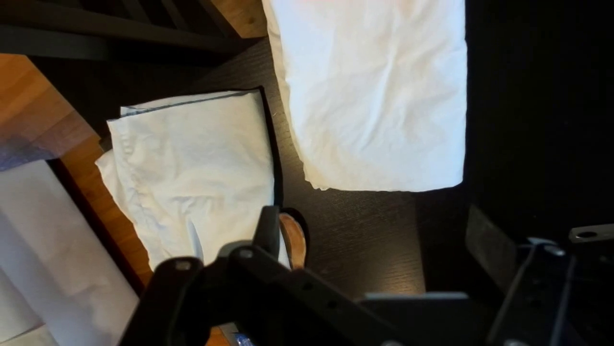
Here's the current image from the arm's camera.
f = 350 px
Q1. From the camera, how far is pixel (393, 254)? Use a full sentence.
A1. Pixel (393, 254) is at a depth of 18.7in.

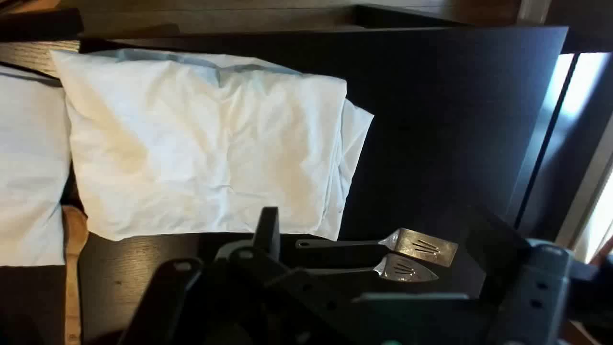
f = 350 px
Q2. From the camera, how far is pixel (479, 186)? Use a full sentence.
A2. Pixel (479, 186) is at a depth of 24.7in.

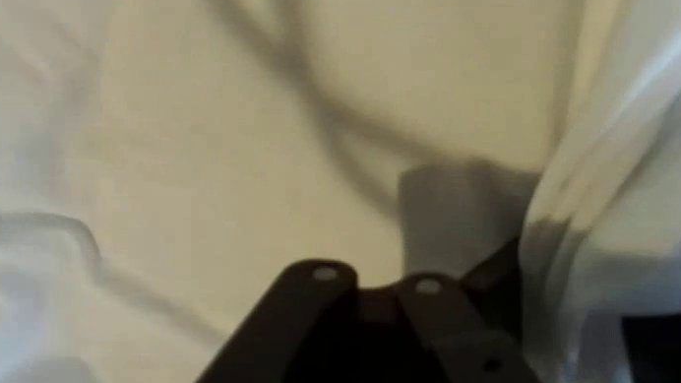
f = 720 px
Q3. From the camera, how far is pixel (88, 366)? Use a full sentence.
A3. Pixel (88, 366) is at a depth of 8.7in.

